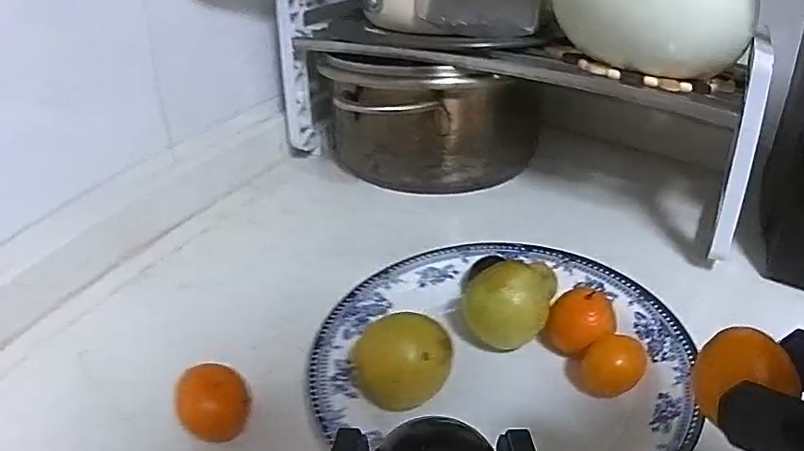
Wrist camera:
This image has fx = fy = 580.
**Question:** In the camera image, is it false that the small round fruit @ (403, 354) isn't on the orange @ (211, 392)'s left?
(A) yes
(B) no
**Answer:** B

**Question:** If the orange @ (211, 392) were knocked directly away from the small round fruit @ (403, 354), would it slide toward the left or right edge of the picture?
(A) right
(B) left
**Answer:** B

